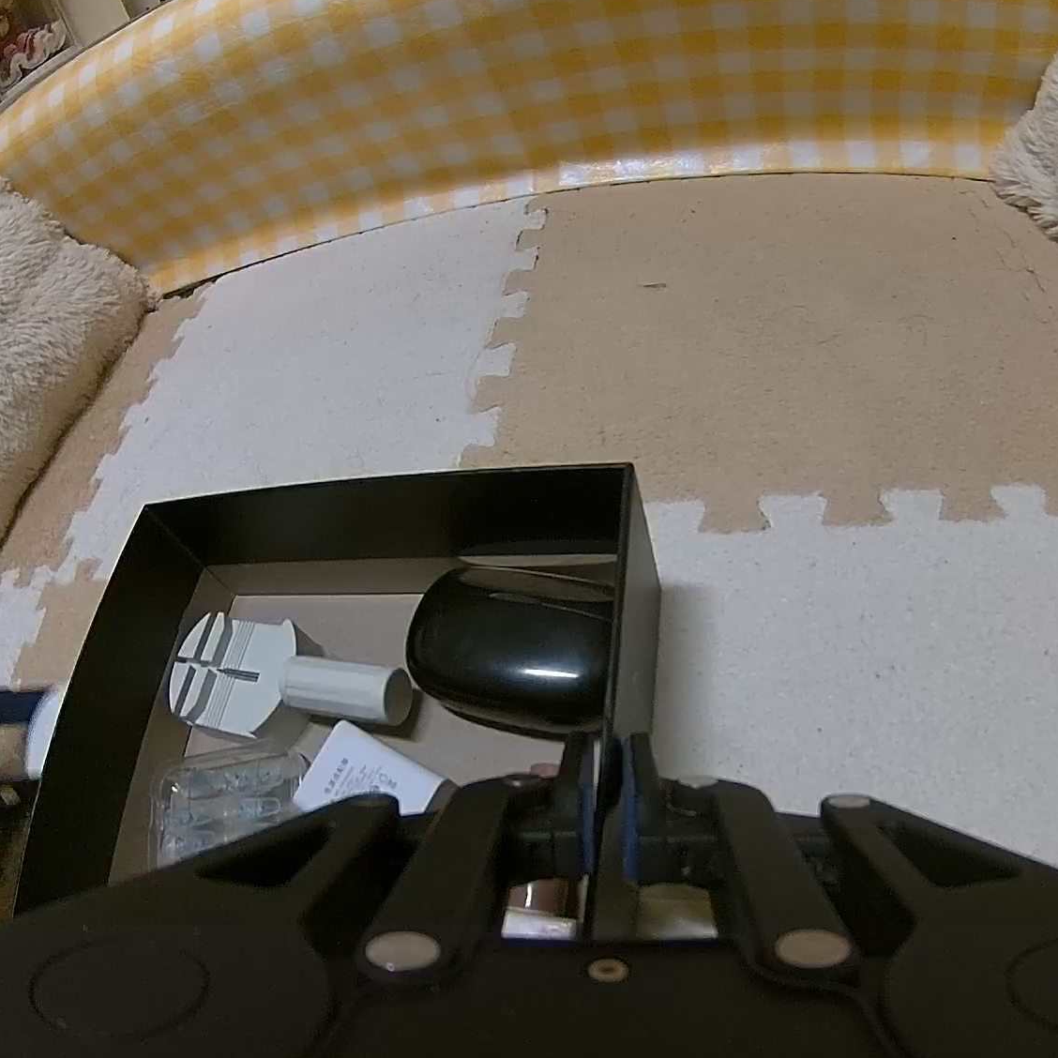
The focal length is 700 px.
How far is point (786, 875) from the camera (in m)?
0.070
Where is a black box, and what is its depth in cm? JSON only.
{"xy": [340, 559], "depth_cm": 24.7}
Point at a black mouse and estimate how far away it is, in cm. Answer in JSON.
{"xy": [512, 648], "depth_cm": 21.0}
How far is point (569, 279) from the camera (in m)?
0.362
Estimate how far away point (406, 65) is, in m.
0.325
